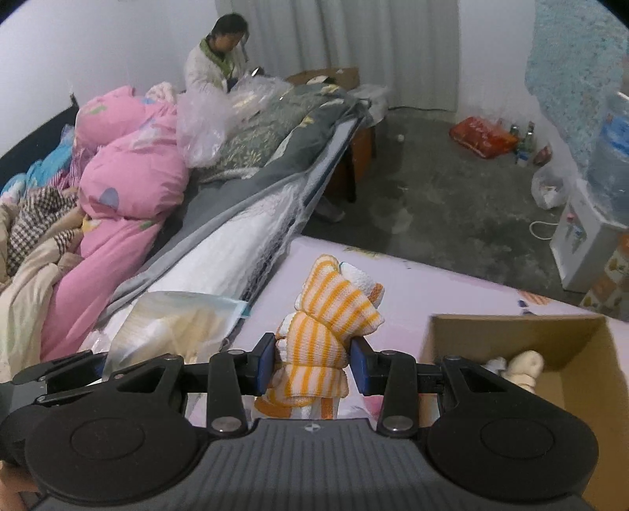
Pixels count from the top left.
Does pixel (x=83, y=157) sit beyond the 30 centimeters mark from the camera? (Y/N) Y.
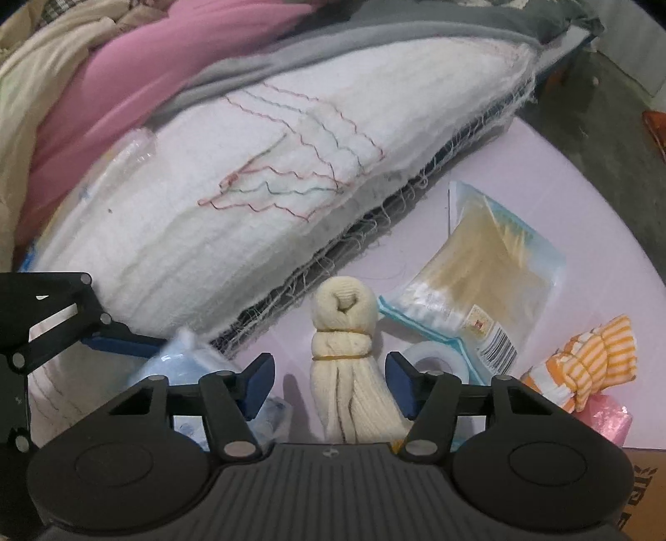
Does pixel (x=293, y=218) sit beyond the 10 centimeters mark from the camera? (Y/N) Y.
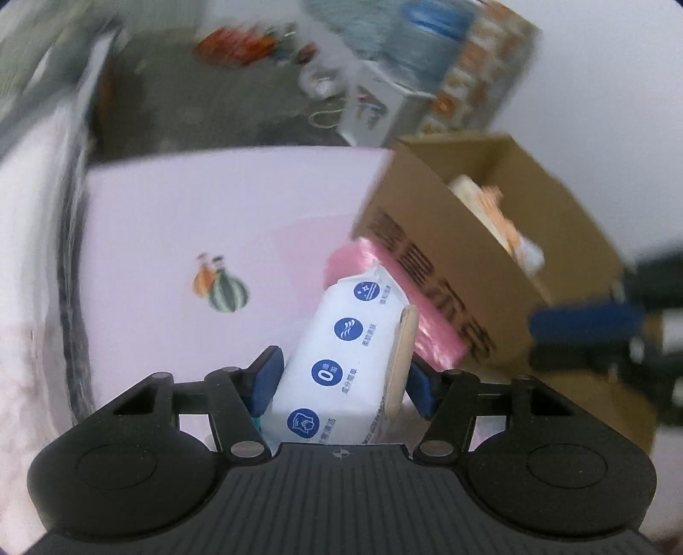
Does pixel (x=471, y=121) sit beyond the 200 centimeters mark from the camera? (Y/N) N.
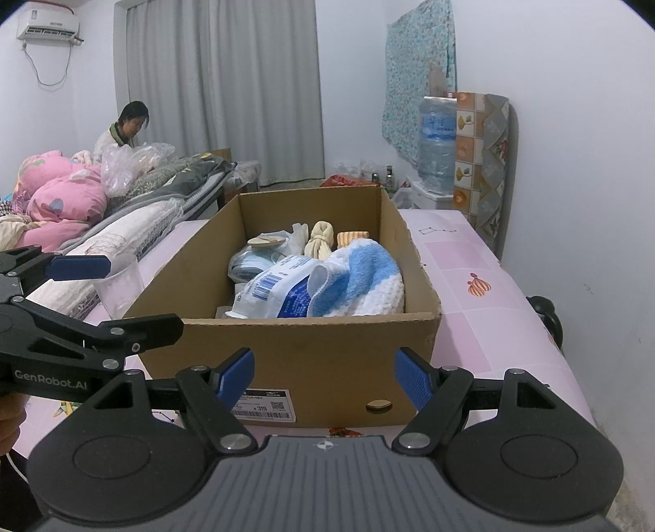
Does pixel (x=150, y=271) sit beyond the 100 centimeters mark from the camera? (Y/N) N.
